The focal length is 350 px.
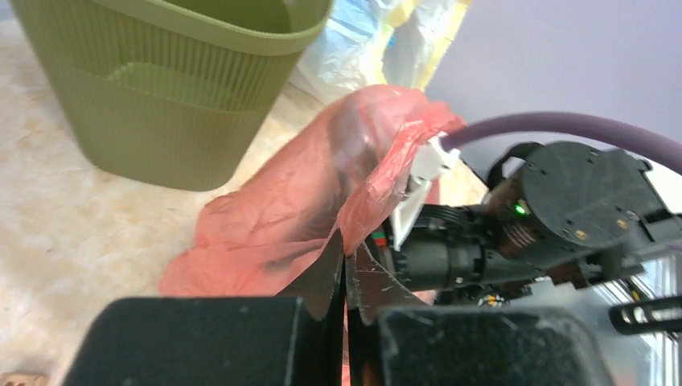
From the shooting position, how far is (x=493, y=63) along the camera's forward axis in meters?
0.684

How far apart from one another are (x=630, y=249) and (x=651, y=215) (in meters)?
0.032

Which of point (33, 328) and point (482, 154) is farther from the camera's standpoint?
point (482, 154)

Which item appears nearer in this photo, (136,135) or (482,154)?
(136,135)

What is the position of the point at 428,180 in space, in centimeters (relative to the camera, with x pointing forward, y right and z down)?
(16.6, 3.9, -0.6)

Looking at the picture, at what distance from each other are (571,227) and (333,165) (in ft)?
0.381

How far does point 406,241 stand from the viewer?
210mm

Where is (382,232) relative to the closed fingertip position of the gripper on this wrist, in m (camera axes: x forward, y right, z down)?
(0.051, 0.020, 0.004)

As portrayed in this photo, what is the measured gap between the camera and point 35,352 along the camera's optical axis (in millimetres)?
338

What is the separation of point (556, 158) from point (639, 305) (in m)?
0.806

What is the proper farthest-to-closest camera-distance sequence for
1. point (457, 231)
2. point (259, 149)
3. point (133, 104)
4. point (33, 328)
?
point (259, 149) → point (33, 328) → point (133, 104) → point (457, 231)

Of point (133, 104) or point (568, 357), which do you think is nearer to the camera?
point (568, 357)

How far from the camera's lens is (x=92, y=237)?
40.0cm

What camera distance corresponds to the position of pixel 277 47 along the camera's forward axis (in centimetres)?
25.7

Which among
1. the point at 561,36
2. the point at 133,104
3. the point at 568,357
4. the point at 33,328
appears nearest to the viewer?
the point at 568,357

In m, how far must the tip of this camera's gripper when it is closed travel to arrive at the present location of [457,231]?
0.100

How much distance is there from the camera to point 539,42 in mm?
622

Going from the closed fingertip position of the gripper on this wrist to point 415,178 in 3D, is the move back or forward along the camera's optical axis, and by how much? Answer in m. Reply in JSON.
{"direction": "forward", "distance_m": 0.019}

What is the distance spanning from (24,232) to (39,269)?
1.80 inches

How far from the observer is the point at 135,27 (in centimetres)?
23.1

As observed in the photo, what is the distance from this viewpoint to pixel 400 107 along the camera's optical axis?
0.175m

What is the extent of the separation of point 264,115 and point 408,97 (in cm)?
21.8

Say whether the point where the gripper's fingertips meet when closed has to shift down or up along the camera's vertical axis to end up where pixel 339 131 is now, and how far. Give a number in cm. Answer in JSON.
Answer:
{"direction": "up", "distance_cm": 5.1}

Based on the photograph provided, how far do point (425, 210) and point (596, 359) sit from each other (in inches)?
7.88

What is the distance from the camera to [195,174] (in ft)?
1.402

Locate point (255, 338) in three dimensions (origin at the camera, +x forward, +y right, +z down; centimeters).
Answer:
(3.1, -0.8, 1.3)

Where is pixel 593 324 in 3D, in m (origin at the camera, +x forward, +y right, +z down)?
(0.720, 0.517, 0.276)
